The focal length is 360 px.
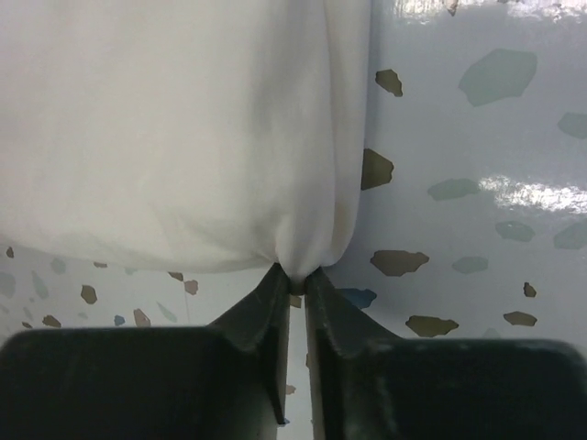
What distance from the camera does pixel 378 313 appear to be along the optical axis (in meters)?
0.149

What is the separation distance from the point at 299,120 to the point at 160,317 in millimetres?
145

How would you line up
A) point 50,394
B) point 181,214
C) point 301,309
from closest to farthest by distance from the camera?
point 50,394 < point 181,214 < point 301,309

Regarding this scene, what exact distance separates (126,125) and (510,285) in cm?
15.5

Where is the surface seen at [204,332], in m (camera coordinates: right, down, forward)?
(-0.009, 0.010, 0.034)

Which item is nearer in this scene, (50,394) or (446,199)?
(50,394)

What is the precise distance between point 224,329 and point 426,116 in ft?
0.287

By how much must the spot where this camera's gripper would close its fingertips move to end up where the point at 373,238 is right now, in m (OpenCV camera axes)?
(0.029, -0.013, -0.013)

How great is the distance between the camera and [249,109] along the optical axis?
112mm

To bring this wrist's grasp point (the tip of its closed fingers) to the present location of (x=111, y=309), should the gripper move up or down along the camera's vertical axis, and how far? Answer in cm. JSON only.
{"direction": "down", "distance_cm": 3.2}

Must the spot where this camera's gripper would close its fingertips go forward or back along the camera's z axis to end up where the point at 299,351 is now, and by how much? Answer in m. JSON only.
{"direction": "forward", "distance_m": 0.024}

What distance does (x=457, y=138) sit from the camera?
0.370 ft

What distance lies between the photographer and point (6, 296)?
0.828ft

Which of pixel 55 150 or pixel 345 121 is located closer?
pixel 345 121

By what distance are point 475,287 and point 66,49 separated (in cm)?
18.1

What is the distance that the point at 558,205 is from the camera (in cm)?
11.0

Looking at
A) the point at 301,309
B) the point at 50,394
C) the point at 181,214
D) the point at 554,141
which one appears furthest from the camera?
the point at 301,309

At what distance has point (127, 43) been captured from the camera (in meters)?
0.130

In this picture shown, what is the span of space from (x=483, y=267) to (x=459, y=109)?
55mm

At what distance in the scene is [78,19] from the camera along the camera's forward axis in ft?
0.438

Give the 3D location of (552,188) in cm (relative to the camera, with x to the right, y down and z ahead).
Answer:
(7.7, -1.1, 10.9)

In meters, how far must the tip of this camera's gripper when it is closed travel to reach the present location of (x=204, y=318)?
0.069

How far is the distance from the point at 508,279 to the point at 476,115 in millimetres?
58

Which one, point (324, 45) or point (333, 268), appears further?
point (333, 268)

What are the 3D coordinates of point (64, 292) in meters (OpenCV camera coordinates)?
(-0.149, 0.042, 0.225)

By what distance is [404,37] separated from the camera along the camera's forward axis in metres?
0.107

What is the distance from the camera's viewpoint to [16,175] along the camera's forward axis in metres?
0.168
